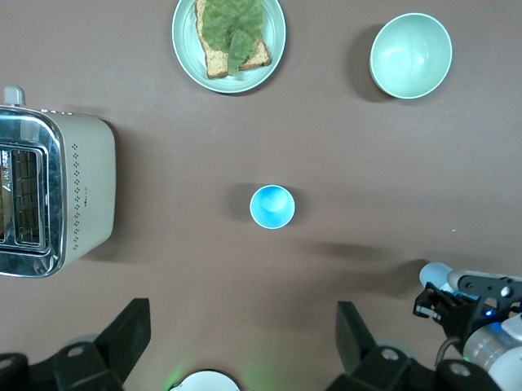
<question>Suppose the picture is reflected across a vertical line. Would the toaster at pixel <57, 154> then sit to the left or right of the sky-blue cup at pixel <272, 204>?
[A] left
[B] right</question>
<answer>[B]</answer>
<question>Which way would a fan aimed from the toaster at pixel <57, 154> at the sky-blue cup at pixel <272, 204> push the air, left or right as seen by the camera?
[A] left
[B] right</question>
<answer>[B]</answer>
